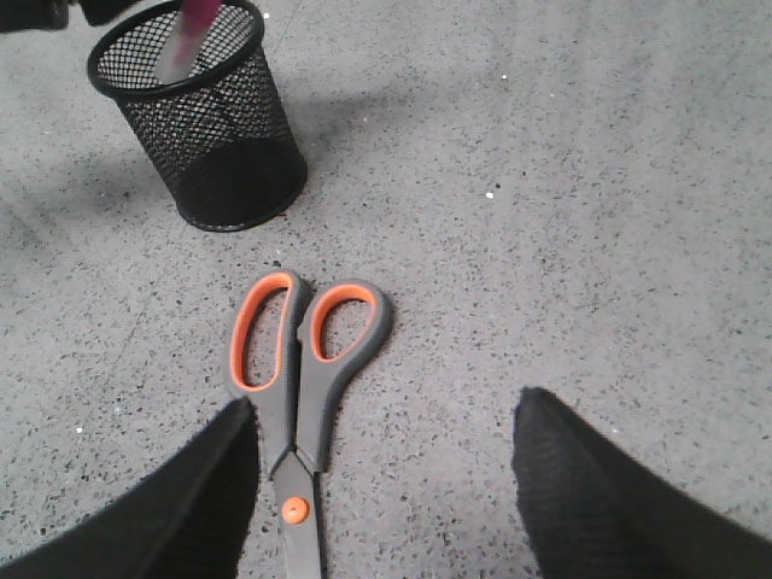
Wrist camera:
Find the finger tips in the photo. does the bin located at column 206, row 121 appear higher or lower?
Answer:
In the photo, the bin located at column 206, row 121 appears higher than the finger tips.
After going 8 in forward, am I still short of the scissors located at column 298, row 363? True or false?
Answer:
False
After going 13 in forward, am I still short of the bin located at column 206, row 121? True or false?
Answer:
False
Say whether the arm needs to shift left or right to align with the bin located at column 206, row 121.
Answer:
To reach the bin located at column 206, row 121, the hand has to go left.
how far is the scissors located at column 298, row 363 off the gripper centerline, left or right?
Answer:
Lining my fingers up with the scissors located at column 298, row 363 takes a sideways move of 0.041 m left.
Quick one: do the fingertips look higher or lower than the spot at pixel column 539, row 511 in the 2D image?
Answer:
In the 2D image, the fingertips appear higher than the spot at pixel column 539, row 511.
